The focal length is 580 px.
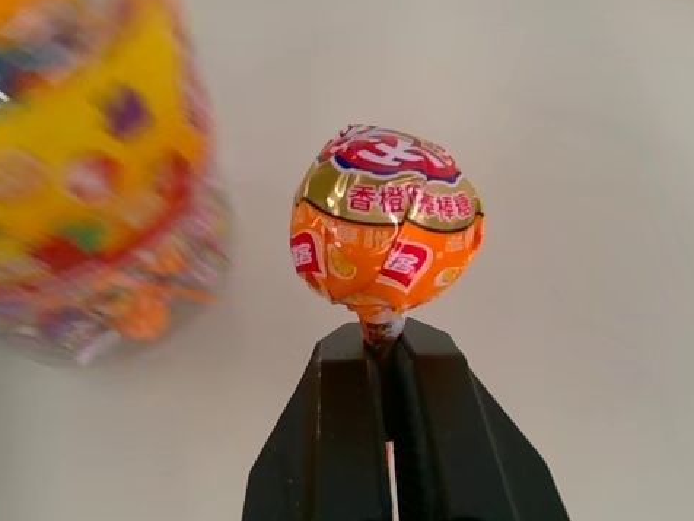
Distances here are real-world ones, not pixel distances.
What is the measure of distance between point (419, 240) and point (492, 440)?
2.8cm

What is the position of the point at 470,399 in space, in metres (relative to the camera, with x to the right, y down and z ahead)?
(0.016, 0.018, 0.073)

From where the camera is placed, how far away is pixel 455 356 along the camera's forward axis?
8.2cm

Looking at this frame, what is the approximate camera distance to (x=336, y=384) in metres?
0.08

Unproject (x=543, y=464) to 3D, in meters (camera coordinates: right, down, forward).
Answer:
(0.023, 0.024, 0.065)

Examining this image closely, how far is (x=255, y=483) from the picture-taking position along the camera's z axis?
64 millimetres

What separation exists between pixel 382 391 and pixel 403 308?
0.54 inches

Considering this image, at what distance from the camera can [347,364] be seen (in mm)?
81

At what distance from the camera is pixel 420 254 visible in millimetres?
80

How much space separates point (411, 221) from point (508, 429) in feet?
0.10

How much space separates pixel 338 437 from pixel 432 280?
27 mm

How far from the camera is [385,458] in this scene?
0.209ft

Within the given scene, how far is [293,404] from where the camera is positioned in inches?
2.97

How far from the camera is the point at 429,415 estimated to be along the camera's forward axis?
70mm

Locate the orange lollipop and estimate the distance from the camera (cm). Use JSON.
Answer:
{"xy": [387, 221], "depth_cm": 8.0}
